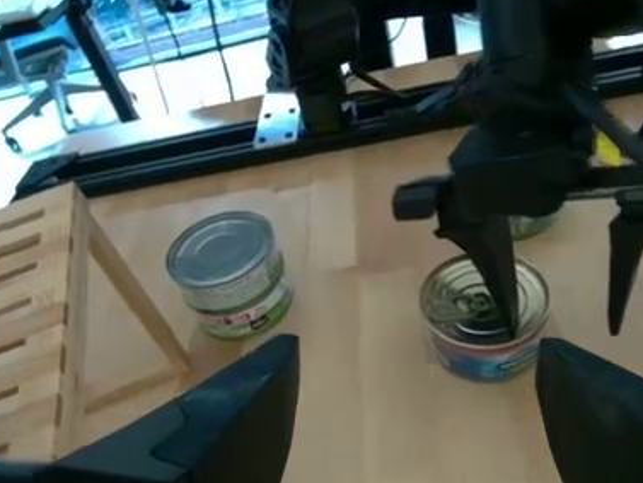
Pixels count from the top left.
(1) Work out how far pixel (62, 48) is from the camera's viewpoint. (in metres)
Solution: 2.746
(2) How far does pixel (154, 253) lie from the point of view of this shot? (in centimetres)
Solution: 55.5
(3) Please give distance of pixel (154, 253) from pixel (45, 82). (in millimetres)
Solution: 2821
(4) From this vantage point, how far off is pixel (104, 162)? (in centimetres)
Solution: 69.5
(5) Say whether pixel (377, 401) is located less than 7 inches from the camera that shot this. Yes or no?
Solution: No
